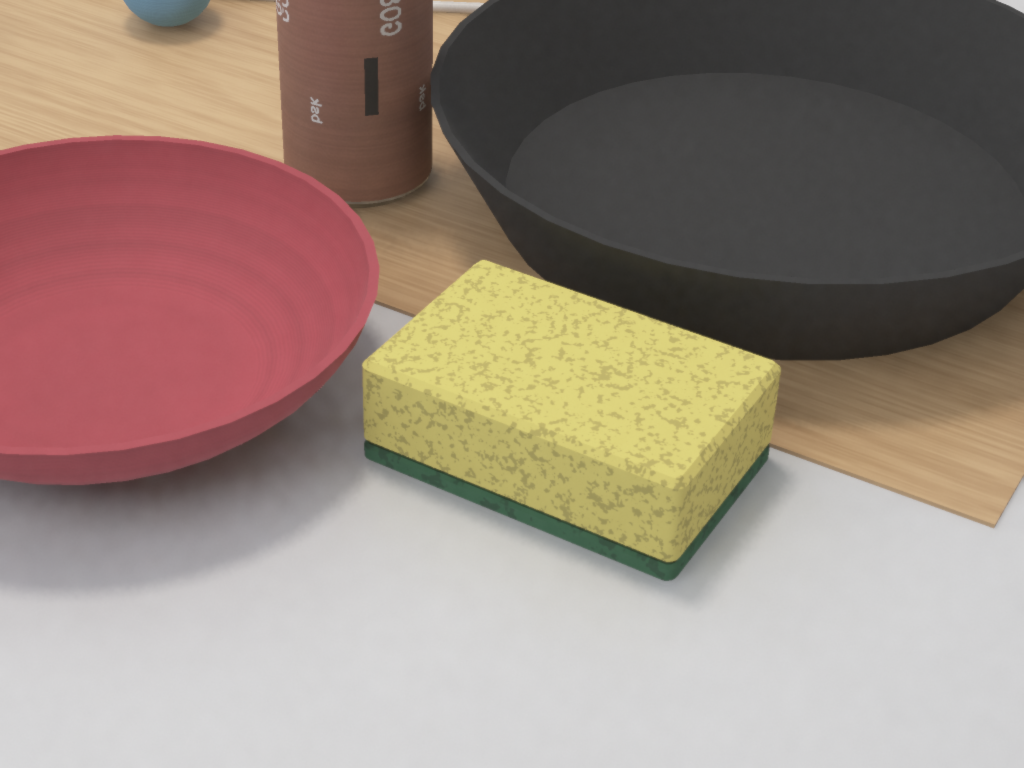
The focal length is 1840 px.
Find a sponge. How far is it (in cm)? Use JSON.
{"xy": [571, 416], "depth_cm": 50.0}
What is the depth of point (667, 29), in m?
0.72
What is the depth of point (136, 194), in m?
0.61
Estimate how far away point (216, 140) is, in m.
0.68
